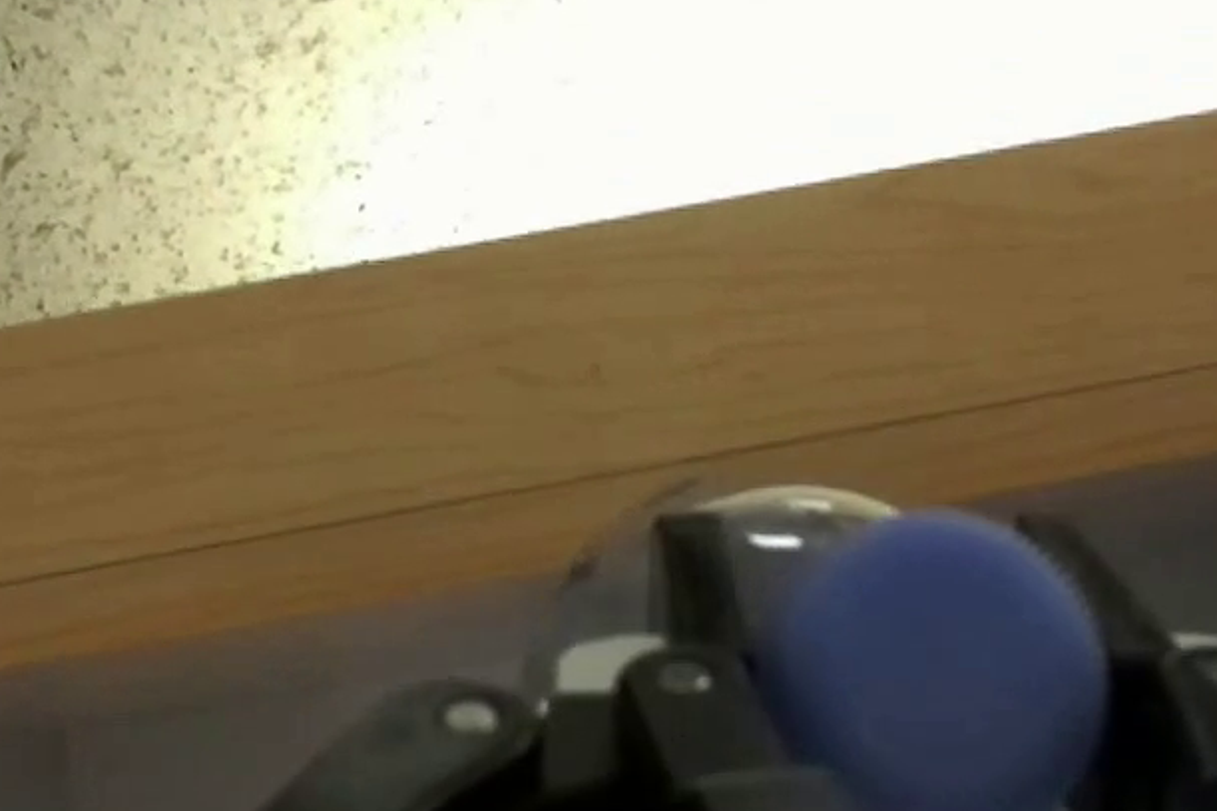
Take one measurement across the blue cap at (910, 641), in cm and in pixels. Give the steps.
Actual span ≈ 3.1 cm
Endpoints: (815, 562), (1080, 782)
Apparent span = √((1080 - 815)² + (782 - 562)²) = 344 px
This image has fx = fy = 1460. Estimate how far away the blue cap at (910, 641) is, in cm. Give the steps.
Depth = focal length · actual span / apparent span = 1460 · 3.1 / 344 = 13.2 cm
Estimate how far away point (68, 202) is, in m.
0.581
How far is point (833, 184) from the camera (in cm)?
28.5
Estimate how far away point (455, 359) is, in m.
0.282
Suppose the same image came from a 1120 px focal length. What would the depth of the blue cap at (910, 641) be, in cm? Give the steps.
Depth = focal length · actual span / apparent span = 1120 · 3.1 / 344 = 10.1 cm
